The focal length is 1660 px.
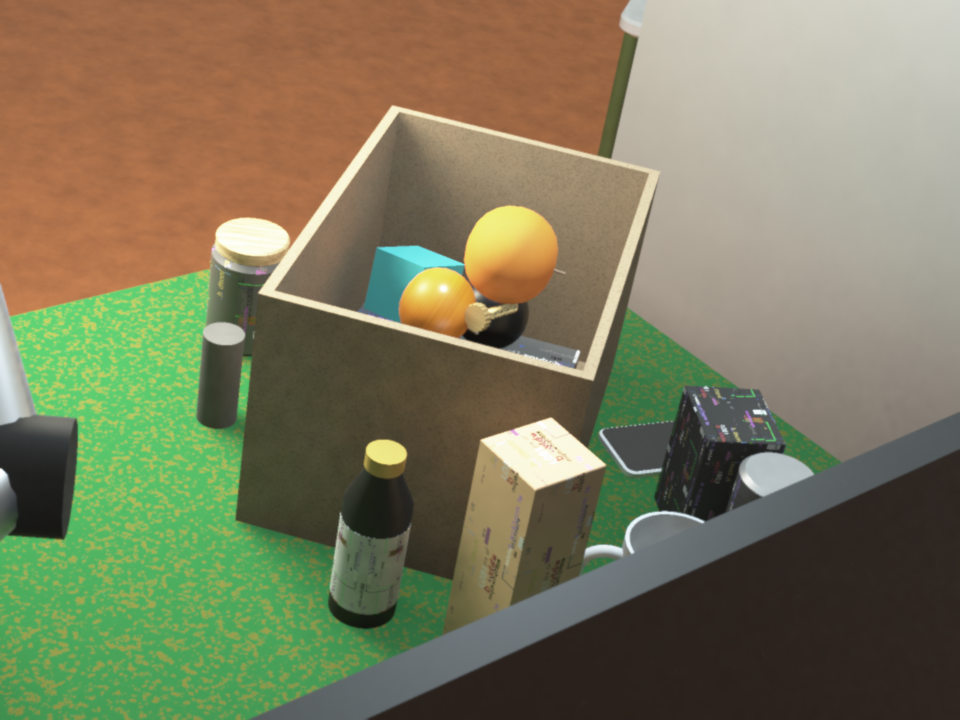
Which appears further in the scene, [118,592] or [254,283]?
[254,283]

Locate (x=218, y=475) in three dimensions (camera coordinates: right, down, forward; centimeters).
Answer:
(-22.3, 9.8, 141.1)

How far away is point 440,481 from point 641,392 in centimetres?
38.4

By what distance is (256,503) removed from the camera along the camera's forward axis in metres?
1.351

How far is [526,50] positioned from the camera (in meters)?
4.074

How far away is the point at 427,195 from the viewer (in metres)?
1.594

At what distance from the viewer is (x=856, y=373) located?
1.815 meters

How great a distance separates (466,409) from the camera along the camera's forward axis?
1.258 metres

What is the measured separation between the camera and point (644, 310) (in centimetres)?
205.3

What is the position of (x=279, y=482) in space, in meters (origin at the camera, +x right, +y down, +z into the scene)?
(-0.161, 0.099, 1.334)

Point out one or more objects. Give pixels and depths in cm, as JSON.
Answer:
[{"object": "bottle", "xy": [372, 540], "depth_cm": 123.3}]

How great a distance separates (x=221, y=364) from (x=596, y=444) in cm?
35.7

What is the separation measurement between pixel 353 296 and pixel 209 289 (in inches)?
5.31

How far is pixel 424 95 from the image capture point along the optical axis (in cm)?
375.3

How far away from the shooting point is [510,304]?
1426mm

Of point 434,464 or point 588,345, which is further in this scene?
point 588,345

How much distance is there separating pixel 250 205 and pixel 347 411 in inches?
77.59

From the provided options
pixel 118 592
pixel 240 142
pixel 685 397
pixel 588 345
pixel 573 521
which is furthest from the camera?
pixel 240 142
